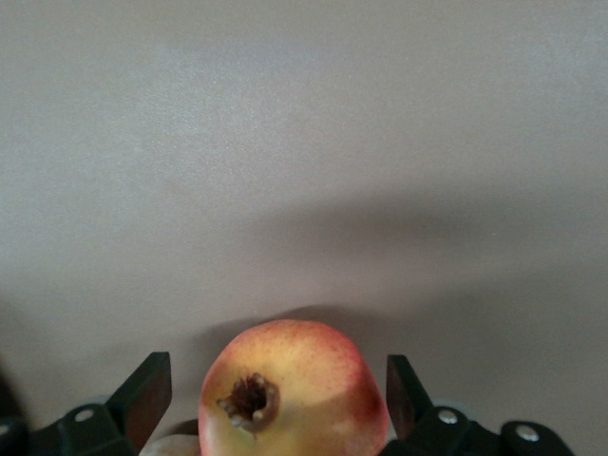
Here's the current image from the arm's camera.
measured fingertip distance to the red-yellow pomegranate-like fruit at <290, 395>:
34 millimeters
